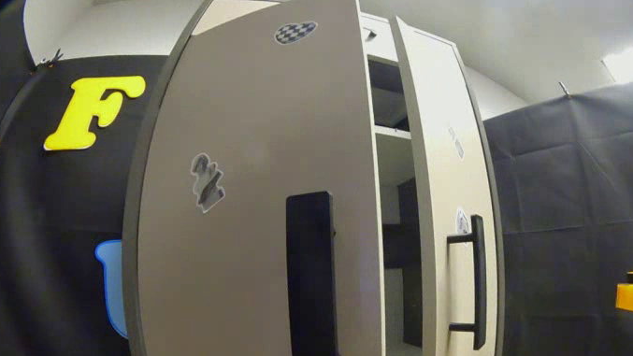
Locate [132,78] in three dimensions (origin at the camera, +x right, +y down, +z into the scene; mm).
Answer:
(-587, -400, 789)

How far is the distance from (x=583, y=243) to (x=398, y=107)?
2.783 ft

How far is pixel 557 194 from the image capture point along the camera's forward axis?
0.834m

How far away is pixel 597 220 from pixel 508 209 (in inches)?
14.51

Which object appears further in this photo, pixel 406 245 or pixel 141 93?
pixel 141 93

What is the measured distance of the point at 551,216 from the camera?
0.836m

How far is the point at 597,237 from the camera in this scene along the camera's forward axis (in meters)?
0.689

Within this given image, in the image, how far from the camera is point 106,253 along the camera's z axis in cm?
61.2

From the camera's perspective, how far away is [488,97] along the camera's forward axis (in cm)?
151.6

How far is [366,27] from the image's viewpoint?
507 millimetres

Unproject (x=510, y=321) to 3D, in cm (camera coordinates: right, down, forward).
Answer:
(74.2, 58.4, 83.5)

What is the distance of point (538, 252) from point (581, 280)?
0.707 feet

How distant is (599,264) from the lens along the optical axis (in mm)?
654

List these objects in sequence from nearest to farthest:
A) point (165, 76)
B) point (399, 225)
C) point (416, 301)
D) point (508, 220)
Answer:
point (165, 76) → point (416, 301) → point (399, 225) → point (508, 220)

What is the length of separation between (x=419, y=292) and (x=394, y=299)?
2.79 inches

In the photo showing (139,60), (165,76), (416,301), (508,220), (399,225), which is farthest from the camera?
(508,220)

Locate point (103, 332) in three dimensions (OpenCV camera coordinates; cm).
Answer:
(-57.3, 39.6, 52.9)

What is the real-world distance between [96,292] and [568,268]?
1.482m

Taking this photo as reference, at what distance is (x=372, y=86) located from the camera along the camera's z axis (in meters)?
0.586

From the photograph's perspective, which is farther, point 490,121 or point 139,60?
point 490,121

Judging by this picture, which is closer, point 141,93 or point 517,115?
point 141,93

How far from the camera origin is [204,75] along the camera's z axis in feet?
1.084

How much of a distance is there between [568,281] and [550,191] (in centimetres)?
38.7
